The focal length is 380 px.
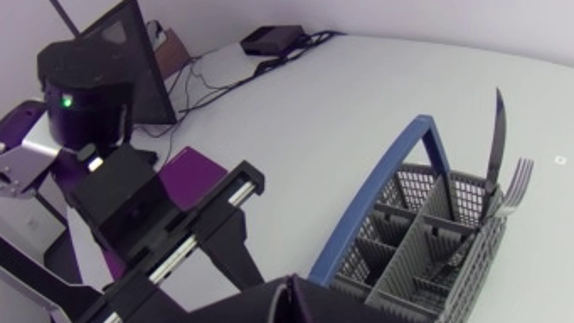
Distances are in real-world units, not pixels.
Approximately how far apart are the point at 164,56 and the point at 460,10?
194.1 cm

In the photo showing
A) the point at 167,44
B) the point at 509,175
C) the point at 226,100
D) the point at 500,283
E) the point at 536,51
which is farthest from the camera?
the point at 167,44

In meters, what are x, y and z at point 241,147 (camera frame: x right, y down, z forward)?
(-0.106, -0.034, 0.892)

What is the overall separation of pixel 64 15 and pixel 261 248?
255.1 cm

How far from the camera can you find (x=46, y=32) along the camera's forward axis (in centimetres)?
222.2

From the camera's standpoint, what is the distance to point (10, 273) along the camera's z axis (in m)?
0.374

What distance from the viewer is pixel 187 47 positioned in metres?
2.327

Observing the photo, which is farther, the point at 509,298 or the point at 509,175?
the point at 509,175

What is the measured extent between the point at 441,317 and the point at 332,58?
84.7 centimetres

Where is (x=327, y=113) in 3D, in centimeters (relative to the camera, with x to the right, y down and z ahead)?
(8.8, -10.6, 83.5)

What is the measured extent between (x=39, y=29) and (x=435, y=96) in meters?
2.648

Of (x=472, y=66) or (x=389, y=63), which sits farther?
(x=389, y=63)

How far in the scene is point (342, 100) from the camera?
0.849m

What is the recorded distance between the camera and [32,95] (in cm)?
228.5

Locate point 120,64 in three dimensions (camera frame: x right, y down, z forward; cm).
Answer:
(-9.8, -5.8, 20.7)

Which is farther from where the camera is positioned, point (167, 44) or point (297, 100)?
point (167, 44)

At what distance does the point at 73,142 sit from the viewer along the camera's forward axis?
21.5cm

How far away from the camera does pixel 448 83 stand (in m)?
0.726

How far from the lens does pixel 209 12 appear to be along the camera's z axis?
1.727 meters

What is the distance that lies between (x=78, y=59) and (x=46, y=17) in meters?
2.719

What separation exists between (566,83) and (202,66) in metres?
1.309

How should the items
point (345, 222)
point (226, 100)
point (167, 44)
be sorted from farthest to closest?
point (167, 44) > point (226, 100) > point (345, 222)

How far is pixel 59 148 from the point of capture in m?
0.227
